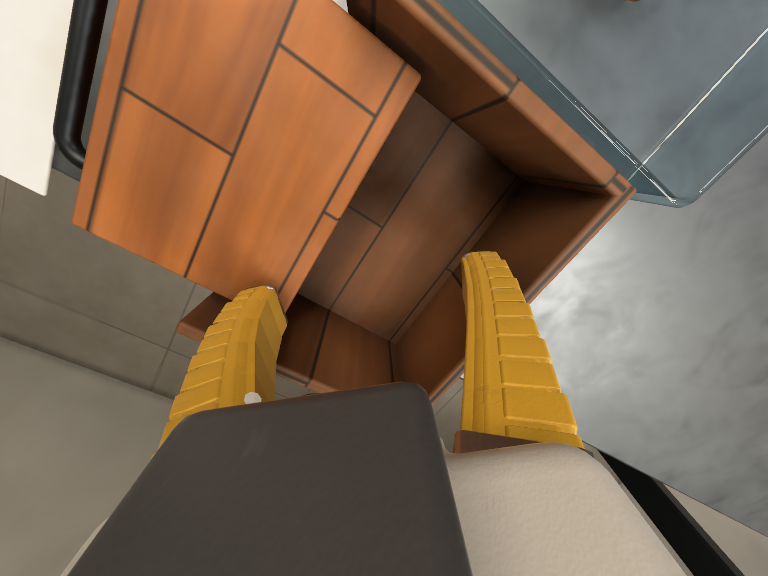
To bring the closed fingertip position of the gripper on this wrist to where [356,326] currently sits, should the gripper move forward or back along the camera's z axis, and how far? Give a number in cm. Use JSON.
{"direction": "forward", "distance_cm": 7.3}

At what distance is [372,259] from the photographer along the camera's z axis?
8.73 inches

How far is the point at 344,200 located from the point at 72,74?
138 mm

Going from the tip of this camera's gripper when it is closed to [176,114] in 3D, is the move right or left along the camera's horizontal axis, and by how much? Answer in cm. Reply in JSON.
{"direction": "left", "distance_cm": 8.7}

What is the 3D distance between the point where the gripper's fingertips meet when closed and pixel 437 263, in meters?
0.08

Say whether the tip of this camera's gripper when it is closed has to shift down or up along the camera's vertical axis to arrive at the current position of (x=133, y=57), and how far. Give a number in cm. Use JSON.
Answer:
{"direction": "up", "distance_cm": 10.0}

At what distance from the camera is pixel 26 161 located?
0.19 m

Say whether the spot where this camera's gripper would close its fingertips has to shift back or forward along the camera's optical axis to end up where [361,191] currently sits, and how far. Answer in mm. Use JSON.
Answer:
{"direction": "forward", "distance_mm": 31}

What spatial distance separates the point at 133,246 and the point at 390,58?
163 millimetres

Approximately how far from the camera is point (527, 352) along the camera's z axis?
0.08 metres

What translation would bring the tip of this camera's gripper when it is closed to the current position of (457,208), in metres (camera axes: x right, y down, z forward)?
(0.062, -0.059, 0.039)

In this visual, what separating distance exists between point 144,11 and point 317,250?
0.12 meters

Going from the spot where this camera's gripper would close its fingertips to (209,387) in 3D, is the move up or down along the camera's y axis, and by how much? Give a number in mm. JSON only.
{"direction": "down", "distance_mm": 29}

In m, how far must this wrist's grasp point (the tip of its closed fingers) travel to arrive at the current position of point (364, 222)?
0.06

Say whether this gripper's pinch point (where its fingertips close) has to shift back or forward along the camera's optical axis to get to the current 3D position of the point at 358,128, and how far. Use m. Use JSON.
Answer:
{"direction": "back", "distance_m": 0.033}

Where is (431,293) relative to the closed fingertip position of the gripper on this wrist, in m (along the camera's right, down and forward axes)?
(0.048, 0.003, 0.067)

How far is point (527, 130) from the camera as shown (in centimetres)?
12.4

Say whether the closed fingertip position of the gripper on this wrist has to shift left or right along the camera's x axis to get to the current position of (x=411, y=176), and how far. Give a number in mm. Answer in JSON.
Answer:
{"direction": "right", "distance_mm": 27}

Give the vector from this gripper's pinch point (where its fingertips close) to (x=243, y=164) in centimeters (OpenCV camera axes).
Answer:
(-6.1, -6.2, -2.8)

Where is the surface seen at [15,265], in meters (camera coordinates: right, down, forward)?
(-1.301, -0.079, 1.007)
